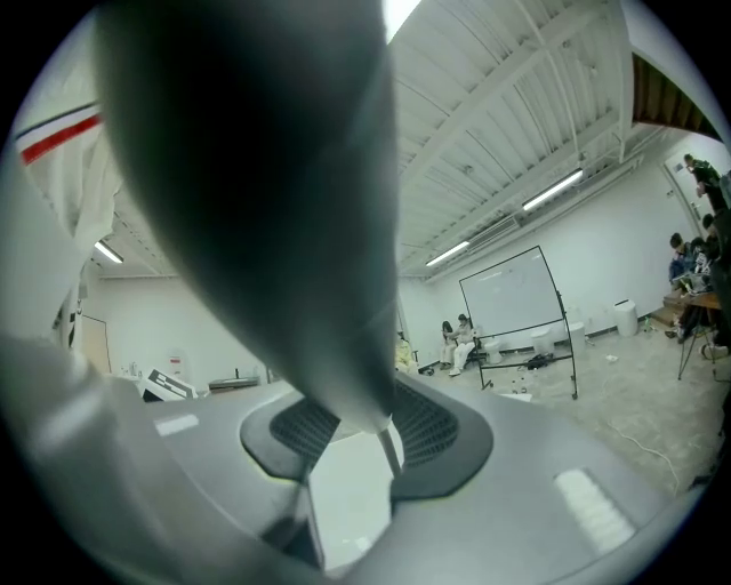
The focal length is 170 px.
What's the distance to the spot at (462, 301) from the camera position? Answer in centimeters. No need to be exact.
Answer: 430
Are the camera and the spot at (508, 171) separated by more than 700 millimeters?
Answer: Yes
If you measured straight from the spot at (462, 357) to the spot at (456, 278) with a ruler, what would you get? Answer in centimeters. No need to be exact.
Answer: 220
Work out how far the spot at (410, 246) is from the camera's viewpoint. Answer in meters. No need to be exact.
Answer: 3.50
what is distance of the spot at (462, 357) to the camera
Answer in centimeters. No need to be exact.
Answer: 318
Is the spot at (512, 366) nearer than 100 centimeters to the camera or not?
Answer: No
